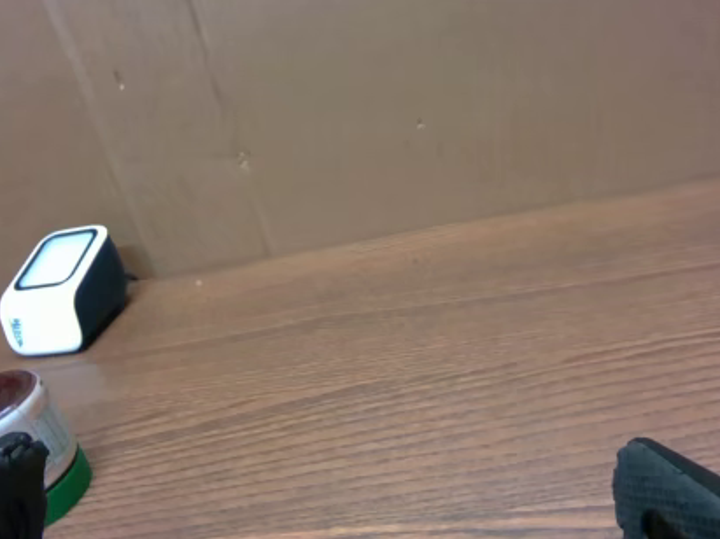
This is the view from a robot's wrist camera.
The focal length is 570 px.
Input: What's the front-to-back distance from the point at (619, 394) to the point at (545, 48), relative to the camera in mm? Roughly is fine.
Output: ~185 mm.
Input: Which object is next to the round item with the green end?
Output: The white and black box-shaped device is next to it, a little further back.
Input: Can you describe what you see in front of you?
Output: I see a mostly empty brown surface with a plain brown panel behind it. On the left are a small white and black box-shaped device and, nearer to me, a round container with a green end, partly cut off by the edge of the view. Dark gripper parts show at the lower left and lower right.
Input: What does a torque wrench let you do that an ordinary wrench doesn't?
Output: It lets you tighten a fastener to a specific torque.
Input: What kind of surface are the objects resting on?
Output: A brown wood-grain tabletop.
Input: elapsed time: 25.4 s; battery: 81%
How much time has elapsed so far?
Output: 25.4 s
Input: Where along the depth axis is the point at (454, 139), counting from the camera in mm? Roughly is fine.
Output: ~580 mm.
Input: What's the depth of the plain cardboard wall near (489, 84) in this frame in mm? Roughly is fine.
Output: ~552 mm.
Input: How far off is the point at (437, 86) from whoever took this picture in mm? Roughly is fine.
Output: ~556 mm.
